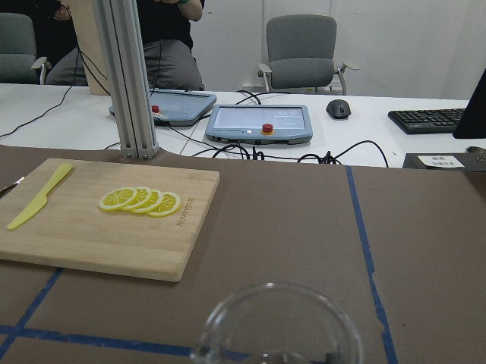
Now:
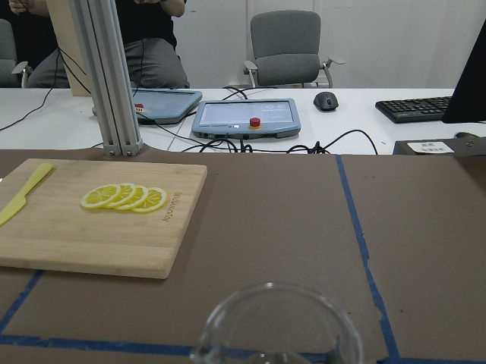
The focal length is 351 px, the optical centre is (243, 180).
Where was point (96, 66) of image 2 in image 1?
[118, 72]
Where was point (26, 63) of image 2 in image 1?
[45, 58]
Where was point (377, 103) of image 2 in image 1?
[389, 113]
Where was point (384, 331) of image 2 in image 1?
[385, 344]
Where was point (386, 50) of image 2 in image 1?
[401, 57]
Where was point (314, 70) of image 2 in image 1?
[328, 75]
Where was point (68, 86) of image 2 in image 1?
[86, 84]
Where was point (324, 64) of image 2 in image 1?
[338, 69]
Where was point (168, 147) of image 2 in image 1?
[181, 150]
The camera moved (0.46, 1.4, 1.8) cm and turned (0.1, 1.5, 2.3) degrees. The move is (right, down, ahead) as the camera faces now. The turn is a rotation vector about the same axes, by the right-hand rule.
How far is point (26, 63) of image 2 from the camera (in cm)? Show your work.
Same point in image 1: (45, 58)
Lens distortion: small
With the camera's turn undone = (45, 58) rotated by (-0.1, -1.5, -2.3) degrees = (28, 65)
Shift in x = 28 − 26 = 2 px, too small to triangulate
Depth ≈ 223.1 cm
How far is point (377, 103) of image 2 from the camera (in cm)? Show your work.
Same point in image 1: (389, 113)
Lens distortion: small
With the camera's turn undone = (389, 113) rotated by (-0.1, -1.5, -2.3) degrees = (376, 109)
Shift in y = 109 − 103 = 6 px, too small to triangulate
Depth ≈ 111.5 cm
